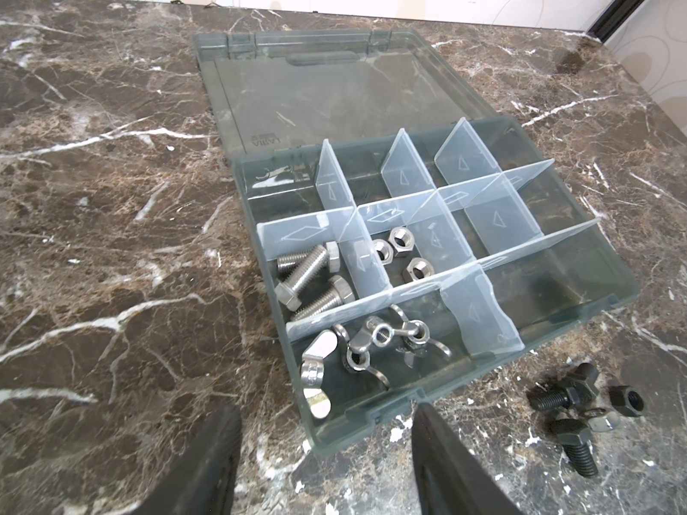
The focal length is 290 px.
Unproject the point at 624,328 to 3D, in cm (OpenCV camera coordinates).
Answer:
(27.6, 6.5, 30.4)

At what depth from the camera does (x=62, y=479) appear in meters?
0.16

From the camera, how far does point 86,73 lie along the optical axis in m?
0.27

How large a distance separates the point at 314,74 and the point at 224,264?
251 mm

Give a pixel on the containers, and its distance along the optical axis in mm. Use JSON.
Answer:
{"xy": [585, 314], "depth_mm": 234}

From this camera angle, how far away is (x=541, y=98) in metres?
0.45

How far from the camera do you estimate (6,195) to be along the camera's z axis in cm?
20.9

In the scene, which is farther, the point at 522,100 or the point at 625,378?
the point at 522,100

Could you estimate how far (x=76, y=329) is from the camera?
0.614ft

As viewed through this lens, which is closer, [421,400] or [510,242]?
[421,400]

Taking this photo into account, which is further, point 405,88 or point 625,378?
point 405,88

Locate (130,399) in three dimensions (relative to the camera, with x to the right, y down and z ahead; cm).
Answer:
(-14.0, 8.7, 18.0)

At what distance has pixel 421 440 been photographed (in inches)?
3.46

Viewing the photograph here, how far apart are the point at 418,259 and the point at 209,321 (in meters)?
0.18

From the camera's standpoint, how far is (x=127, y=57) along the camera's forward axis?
0.29m

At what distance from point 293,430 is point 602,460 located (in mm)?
248

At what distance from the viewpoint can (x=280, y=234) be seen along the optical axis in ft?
0.67

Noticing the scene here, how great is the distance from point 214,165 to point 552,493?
0.37 metres
